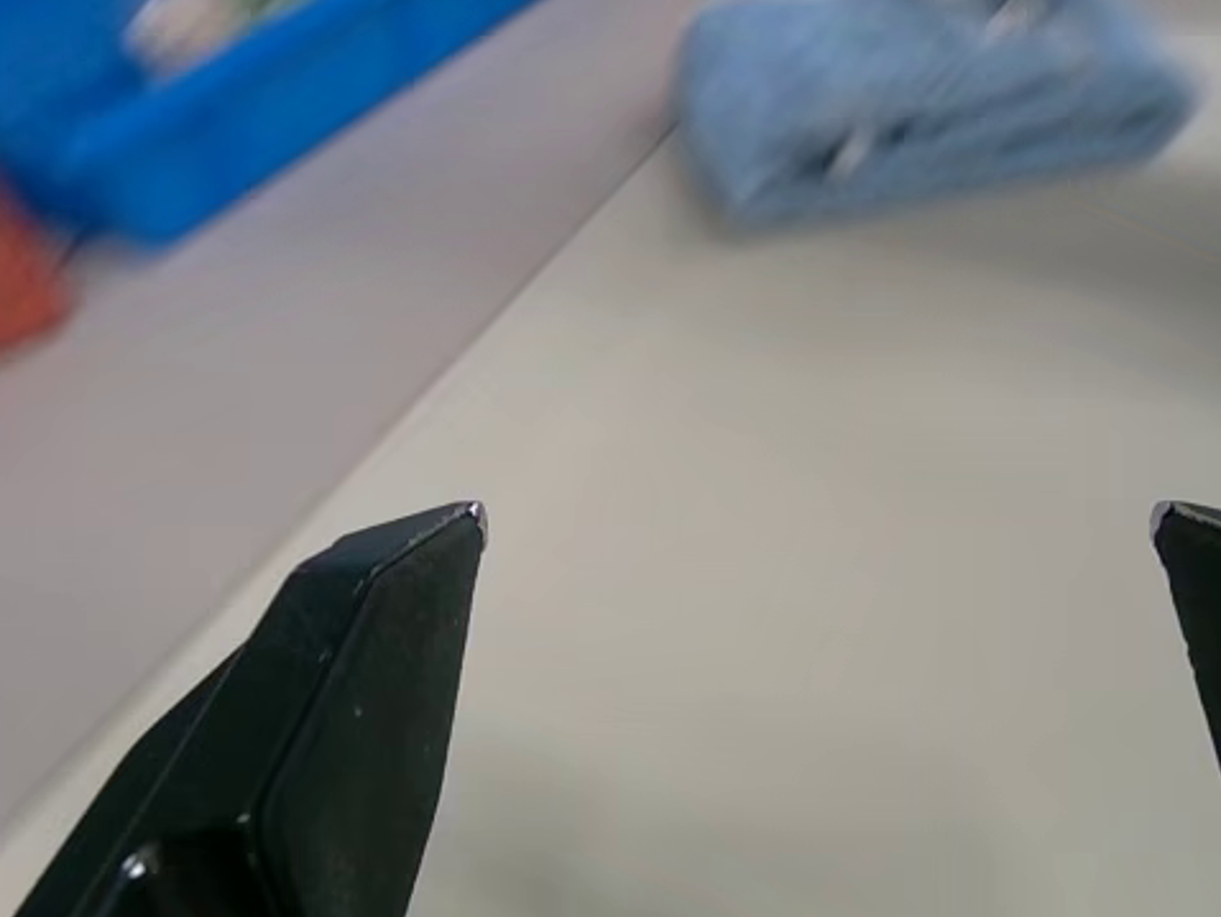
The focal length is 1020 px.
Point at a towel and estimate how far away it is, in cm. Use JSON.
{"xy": [933, 88], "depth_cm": 35.9}
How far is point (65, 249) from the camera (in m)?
0.431
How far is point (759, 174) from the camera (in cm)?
35.0
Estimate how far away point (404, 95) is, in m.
0.474
